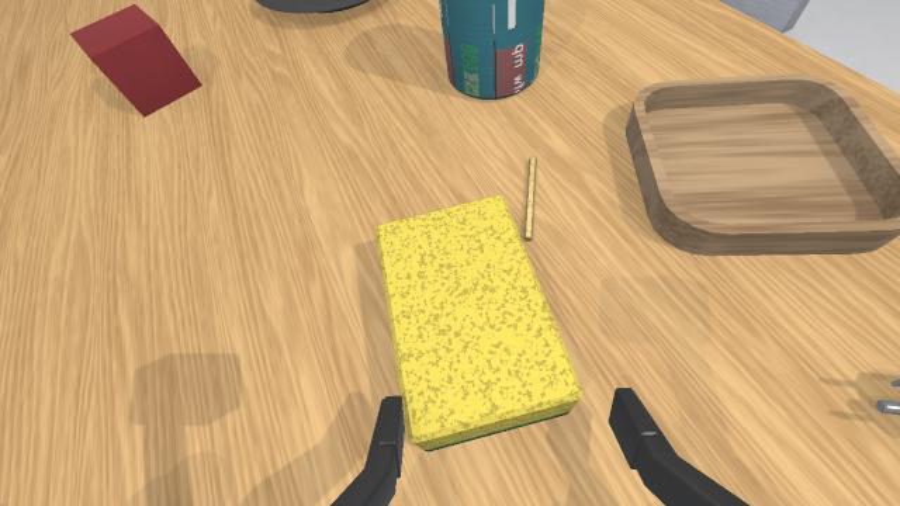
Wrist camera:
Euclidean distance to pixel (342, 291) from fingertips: 0.107 metres
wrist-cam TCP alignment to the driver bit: 0.027 metres right and 0.044 metres up
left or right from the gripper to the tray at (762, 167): right
